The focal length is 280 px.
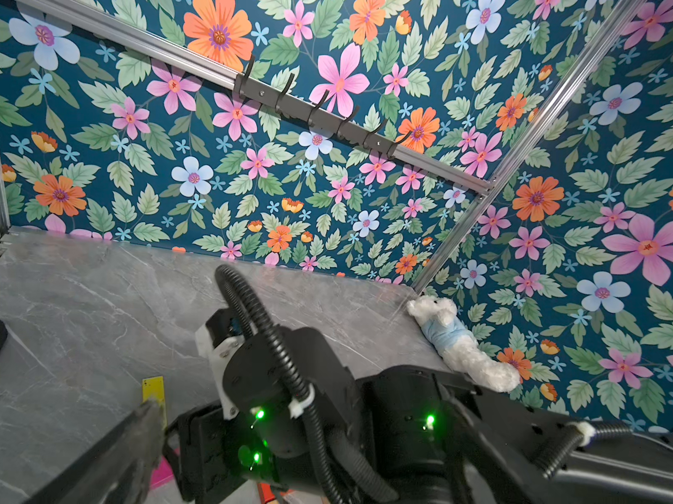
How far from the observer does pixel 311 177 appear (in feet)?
2.311

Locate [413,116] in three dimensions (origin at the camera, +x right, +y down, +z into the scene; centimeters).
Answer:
(18.0, -30.6, 70.8)

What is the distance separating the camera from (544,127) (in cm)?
83.0

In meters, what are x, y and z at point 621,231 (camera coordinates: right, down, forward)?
(0.619, -0.043, 0.695)

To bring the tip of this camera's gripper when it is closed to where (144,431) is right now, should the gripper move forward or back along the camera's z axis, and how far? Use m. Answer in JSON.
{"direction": "back", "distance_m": 0.021}

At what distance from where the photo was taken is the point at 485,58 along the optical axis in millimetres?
685

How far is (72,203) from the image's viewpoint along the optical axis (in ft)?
1.754

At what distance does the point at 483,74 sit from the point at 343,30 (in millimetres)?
367

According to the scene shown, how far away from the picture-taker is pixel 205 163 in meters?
0.594

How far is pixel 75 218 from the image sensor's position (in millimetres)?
550

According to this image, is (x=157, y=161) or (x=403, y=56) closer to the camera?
(x=157, y=161)

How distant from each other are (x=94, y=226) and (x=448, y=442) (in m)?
0.754

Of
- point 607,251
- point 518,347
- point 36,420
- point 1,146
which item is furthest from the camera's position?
point 518,347

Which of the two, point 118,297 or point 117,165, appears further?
point 117,165

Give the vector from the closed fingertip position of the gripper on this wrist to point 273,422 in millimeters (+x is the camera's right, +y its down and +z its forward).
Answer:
(-27, 42, 66)

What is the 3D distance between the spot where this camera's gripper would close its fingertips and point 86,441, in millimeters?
426

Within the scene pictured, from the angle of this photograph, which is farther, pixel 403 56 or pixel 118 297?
pixel 403 56

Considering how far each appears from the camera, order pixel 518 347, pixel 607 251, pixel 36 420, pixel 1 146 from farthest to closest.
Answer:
pixel 518 347
pixel 607 251
pixel 1 146
pixel 36 420

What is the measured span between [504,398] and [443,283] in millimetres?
872

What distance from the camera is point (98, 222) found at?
57.3 centimetres

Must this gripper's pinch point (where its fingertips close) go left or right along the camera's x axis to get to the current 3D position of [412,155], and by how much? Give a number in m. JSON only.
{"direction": "right", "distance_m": 0.198}

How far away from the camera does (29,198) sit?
50.0 centimetres

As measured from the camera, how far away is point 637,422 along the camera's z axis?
0.645 meters

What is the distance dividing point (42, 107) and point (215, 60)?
0.310m

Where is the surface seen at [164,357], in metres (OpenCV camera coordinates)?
(-0.297, 0.170, 0.455)

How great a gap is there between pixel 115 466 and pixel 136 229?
27.37 inches

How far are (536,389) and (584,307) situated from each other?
229mm
